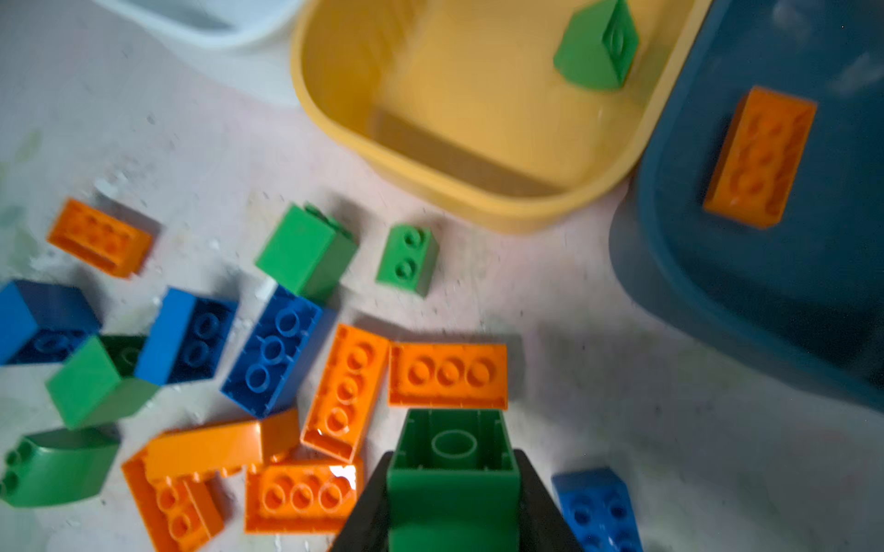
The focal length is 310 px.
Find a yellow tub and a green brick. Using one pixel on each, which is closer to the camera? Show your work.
Yellow tub: at (478, 200), depth ≈ 12.3 cm
Green brick: at (452, 491), depth ≈ 7.5 cm
Compare the depths: 7.5 < 12.3
Closer: green brick
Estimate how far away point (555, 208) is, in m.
0.118
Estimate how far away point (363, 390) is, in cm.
17.6
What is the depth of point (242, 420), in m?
0.188
